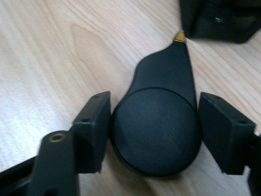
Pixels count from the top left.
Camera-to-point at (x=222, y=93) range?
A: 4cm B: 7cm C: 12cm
C
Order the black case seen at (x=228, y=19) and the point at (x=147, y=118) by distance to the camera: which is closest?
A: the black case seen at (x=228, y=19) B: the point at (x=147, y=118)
B
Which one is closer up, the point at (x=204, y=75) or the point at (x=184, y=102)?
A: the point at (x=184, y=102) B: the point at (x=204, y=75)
A
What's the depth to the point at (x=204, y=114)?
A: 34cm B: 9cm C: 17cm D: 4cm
B
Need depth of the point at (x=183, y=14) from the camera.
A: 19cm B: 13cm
B
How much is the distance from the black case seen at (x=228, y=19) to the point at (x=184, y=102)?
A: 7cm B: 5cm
A
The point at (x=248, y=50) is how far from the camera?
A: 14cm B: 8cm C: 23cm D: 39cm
A
